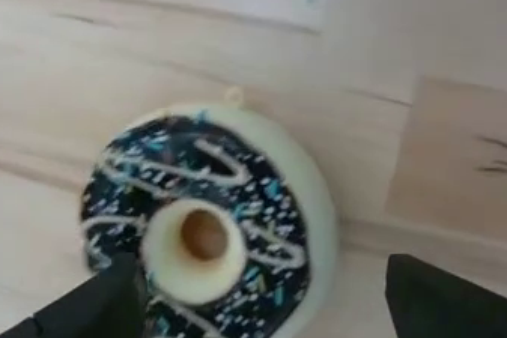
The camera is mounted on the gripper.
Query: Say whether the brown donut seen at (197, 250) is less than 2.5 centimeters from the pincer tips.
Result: No
